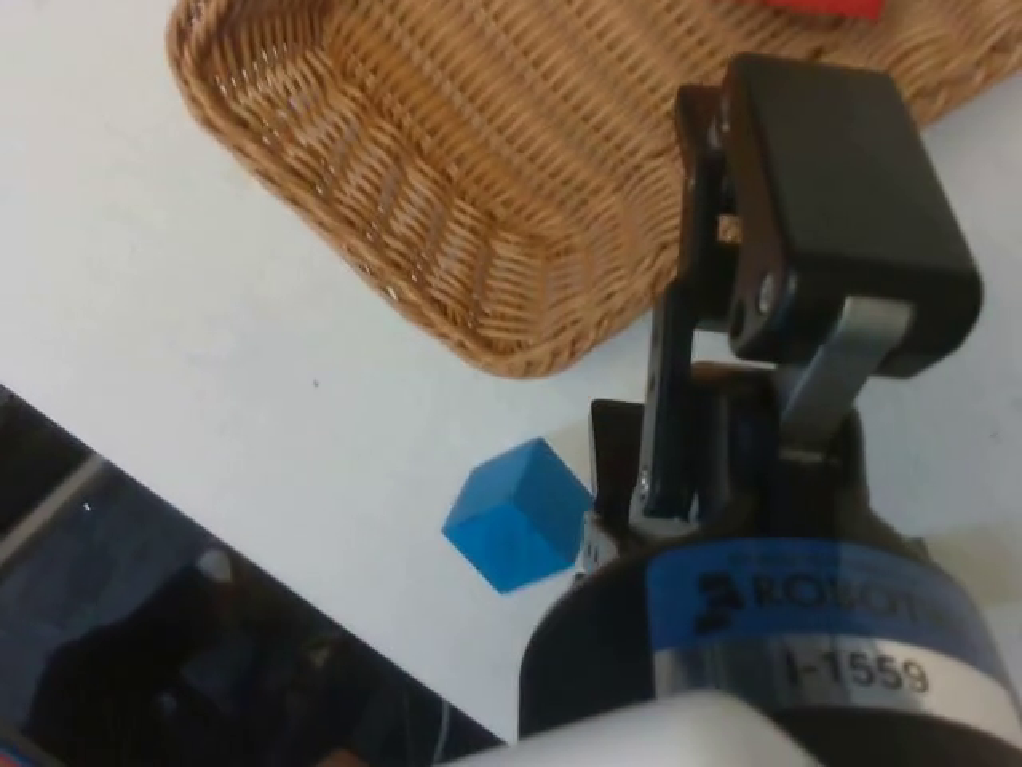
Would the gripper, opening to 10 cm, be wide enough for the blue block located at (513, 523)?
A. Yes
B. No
A
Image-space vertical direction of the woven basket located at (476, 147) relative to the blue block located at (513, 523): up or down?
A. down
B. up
B
